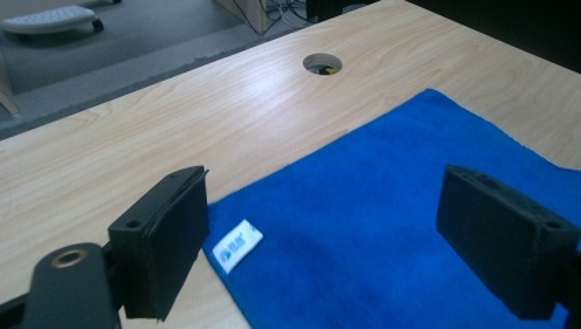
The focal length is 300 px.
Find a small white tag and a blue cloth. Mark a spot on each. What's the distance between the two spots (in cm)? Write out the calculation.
Small white tag: at (236, 243), depth ≈ 21.6 cm
Blue cloth: at (351, 265), depth ≈ 20.9 cm
Difference across the image ≈ 8.3 cm
Depth difference = 21.6 − 20.9 = 0.7 cm
Straight-line distance = √(difference across the image² + depth difference²) = √(8.3² + 0.7²) = 8.3 cm
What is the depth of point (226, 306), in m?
0.192
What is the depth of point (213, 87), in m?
0.338
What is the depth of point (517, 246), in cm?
6.6
